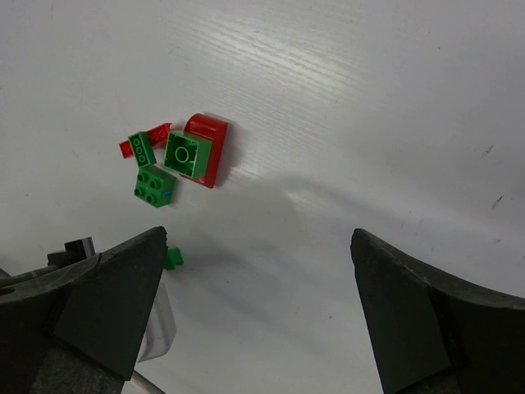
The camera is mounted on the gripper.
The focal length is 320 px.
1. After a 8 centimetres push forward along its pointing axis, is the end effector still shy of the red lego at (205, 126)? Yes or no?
yes
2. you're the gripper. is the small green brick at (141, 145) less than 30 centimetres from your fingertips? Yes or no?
yes
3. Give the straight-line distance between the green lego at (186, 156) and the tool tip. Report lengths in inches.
around 5.9 inches
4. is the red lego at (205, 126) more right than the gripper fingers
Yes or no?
no
